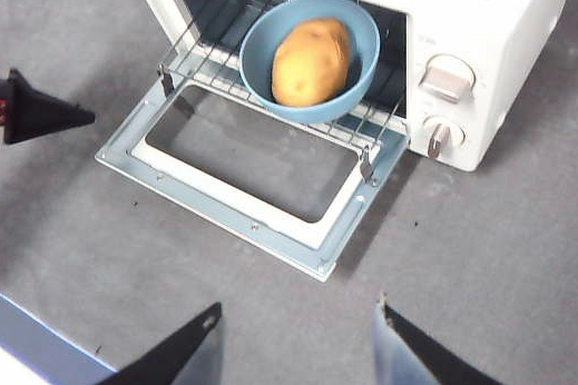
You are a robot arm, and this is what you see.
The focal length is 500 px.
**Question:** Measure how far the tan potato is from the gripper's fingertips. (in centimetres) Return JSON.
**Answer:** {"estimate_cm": 32}

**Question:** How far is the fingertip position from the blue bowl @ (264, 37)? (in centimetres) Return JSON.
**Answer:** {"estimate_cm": 38}

